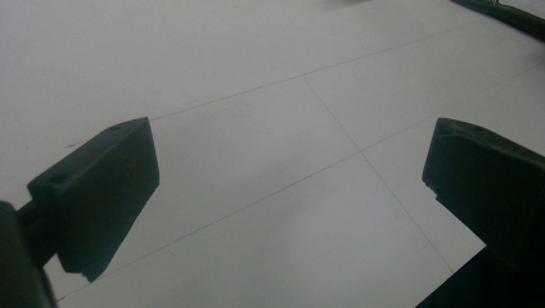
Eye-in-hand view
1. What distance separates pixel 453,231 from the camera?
210 mm
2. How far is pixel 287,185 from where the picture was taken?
205 mm
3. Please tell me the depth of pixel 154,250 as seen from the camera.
166 mm
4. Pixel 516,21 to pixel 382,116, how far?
311 mm
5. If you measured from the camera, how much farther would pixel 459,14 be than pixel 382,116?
122 mm
